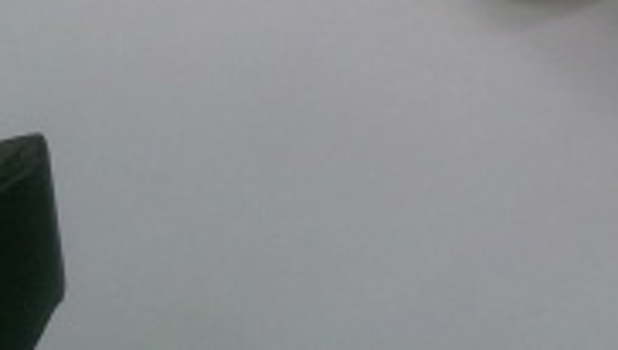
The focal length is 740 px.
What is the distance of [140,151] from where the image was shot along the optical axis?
27.1 centimetres

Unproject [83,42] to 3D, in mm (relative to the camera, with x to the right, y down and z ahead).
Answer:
(-100, -59, 328)

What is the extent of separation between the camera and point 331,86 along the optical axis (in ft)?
1.033

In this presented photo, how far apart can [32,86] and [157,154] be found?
0.069 meters

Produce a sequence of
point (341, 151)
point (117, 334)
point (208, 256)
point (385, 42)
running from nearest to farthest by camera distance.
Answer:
point (117, 334) → point (208, 256) → point (341, 151) → point (385, 42)

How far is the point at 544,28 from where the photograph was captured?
1.222ft

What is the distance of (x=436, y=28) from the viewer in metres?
0.363

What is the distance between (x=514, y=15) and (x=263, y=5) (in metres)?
0.133

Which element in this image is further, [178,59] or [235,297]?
[178,59]

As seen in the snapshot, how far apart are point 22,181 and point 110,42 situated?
10.50 inches

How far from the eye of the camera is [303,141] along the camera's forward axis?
0.930ft

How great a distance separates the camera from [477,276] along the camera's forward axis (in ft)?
0.768

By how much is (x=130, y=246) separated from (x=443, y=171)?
4.54 inches

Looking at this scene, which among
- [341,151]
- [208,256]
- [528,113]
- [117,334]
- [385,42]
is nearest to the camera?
[117,334]

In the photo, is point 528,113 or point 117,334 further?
point 528,113

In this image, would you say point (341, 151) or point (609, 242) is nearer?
point (609, 242)

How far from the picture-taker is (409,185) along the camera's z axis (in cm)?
26.6

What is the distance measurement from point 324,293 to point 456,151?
92mm

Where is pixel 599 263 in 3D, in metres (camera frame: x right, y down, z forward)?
(0.096, 0.029, 0.242)

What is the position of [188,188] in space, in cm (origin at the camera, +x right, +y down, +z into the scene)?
(-4.1, 0.4, 25.7)

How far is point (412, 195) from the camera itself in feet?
0.863

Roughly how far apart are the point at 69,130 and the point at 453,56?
6.88 inches

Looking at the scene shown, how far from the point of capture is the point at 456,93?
1.042 feet
